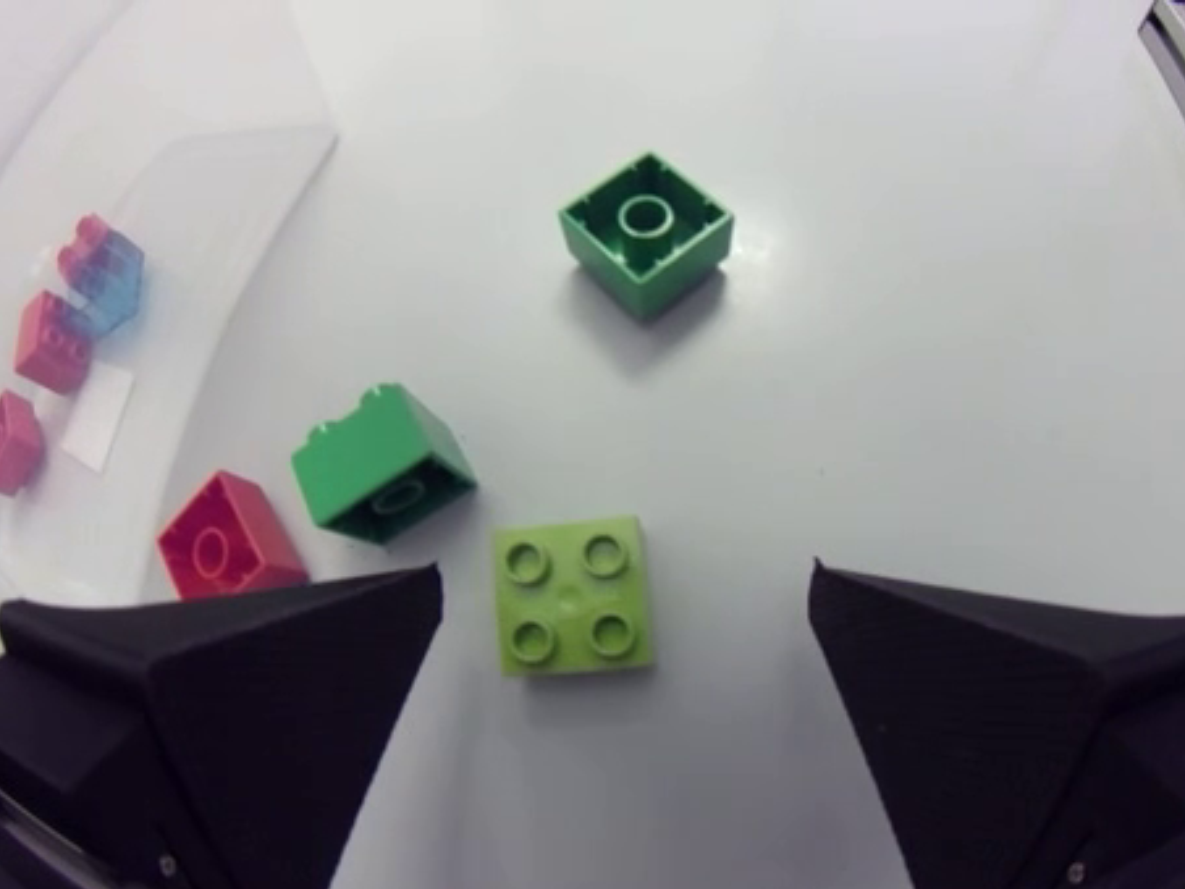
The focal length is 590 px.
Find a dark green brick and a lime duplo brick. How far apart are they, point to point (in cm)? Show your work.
Dark green brick: at (386, 465), depth: about 11.6 cm
Lime duplo brick: at (572, 596), depth: about 11.7 cm
Offset across the image: about 4.7 cm
Depth offset = 11.7 - 11.6 = 0.1 cm
Total distance = sqrt(offset across the image^2 + depth offset^2) = sqrt(4.7^2 + 0.1^2) = 4.7 cm
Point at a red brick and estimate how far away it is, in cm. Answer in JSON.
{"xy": [232, 538], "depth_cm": 12.6}
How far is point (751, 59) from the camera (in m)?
0.188
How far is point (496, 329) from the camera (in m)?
0.159
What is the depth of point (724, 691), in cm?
12.6
